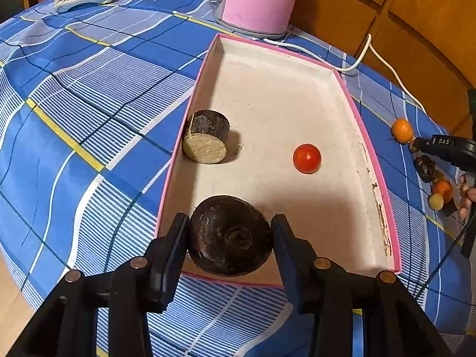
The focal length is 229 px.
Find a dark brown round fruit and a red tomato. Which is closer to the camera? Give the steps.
Dark brown round fruit: pixel (229, 244), depth ≈ 9.7 cm
Red tomato: pixel (306, 158), depth ≈ 18.9 cm
Comparison: 9.7 < 18.9
Answer: dark brown round fruit
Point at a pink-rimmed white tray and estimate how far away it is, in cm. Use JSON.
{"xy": [286, 104], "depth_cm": 26.5}
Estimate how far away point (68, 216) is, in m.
0.15
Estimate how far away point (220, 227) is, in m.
0.10
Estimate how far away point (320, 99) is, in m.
0.29
